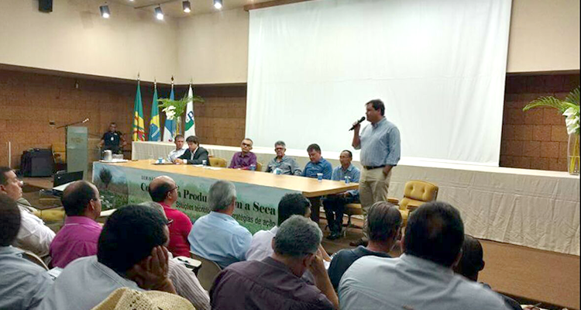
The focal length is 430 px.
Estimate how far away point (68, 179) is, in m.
4.805
